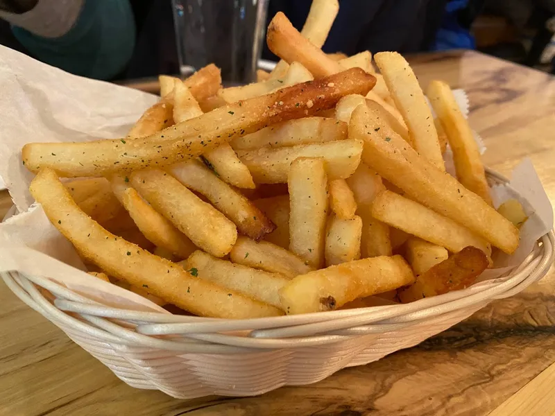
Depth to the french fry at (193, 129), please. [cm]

Maybe 22.1 cm.

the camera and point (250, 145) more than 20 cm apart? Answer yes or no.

yes

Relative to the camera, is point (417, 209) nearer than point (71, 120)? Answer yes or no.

yes

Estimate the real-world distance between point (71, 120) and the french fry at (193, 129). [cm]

My estimate is 7.7 cm.

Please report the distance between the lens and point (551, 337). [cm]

Estimated at 25.3 cm.

